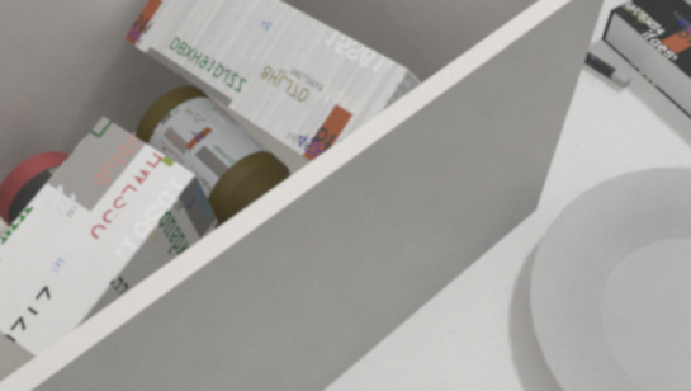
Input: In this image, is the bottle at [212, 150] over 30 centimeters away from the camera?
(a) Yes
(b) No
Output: a
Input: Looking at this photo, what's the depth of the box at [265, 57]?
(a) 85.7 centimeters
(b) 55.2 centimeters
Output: b
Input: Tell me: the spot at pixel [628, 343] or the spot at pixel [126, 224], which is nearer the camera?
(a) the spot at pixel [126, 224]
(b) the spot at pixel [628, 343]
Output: a
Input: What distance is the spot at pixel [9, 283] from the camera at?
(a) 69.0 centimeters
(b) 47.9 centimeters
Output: b
